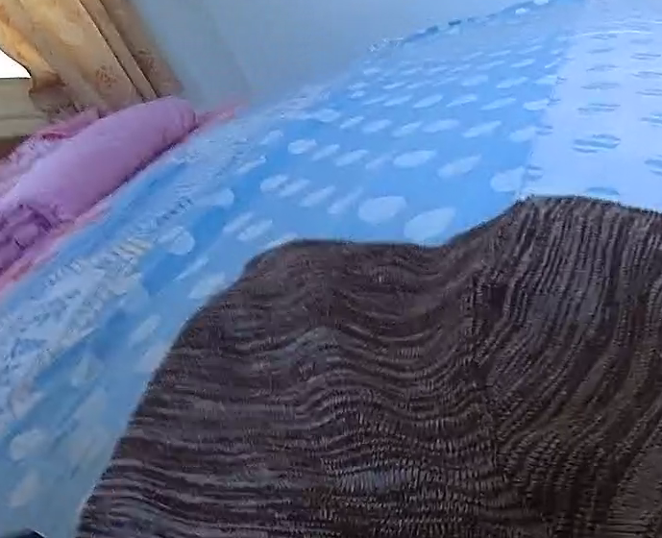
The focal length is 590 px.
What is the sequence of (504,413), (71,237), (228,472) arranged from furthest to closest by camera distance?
(71,237), (228,472), (504,413)

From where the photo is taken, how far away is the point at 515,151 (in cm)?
36.2

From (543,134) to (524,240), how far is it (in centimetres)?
20.6

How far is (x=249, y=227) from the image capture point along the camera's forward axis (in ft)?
1.576

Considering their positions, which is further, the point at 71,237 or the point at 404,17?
the point at 404,17

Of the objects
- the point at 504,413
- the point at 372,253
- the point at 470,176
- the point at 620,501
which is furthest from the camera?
the point at 470,176

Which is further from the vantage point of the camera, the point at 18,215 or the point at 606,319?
the point at 18,215

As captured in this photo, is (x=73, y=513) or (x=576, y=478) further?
(x=73, y=513)

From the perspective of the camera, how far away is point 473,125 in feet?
1.486

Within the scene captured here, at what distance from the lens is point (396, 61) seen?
0.935 meters

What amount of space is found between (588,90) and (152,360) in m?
0.380

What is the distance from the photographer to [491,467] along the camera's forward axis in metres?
0.139

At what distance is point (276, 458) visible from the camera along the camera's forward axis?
180 mm

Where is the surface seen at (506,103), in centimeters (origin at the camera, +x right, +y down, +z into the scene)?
(14.1, -14.7, 47.5)

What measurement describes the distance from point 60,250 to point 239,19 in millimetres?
1788

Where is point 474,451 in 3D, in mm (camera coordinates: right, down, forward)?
(37, 47, 146)

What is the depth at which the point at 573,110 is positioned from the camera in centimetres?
39.7

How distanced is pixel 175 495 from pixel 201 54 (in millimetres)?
2308

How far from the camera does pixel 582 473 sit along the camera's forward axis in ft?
0.405

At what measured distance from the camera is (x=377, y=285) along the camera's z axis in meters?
0.233

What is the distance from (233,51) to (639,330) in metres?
2.499

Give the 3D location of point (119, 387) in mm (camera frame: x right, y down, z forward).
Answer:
(-134, 68, 350)

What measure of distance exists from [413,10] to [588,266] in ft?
6.909
